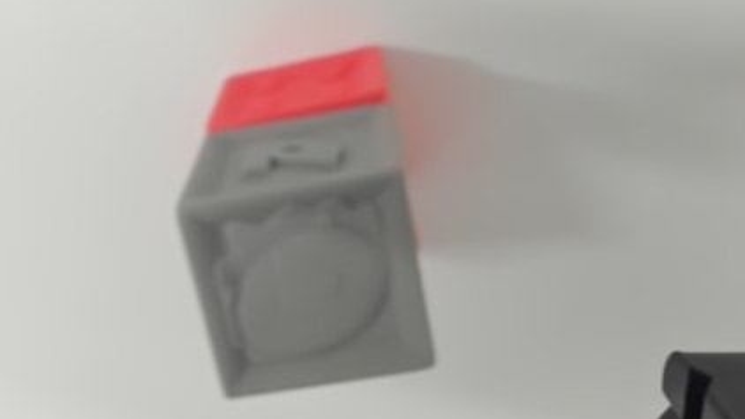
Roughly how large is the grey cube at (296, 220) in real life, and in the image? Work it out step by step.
True span ≈ 7.1 cm
Endpoints: (280, 123), (323, 382)
Span in the image = sqrt((323 - 280)^2 + (382 - 123)^2) = 263 px
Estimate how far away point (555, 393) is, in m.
0.34
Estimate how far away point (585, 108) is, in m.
0.31
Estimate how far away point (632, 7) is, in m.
0.29
